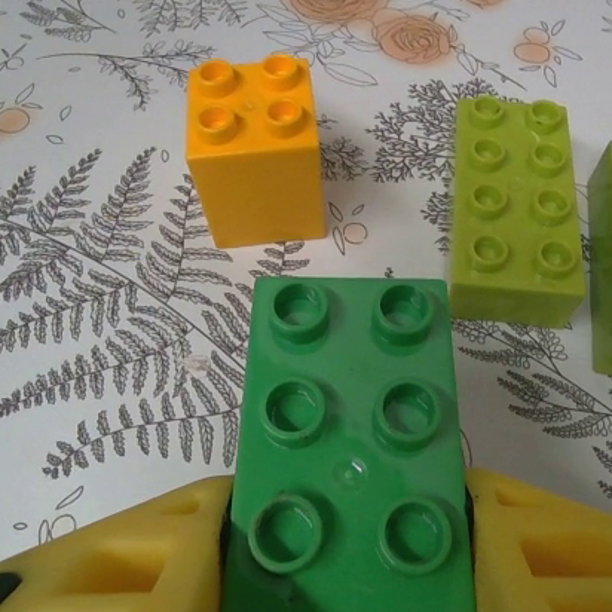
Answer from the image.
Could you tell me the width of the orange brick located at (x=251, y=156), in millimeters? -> approx. 31 mm
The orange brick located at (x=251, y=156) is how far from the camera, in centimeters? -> approx. 13.6 cm
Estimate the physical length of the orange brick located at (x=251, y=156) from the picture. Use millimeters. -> approx. 47 mm
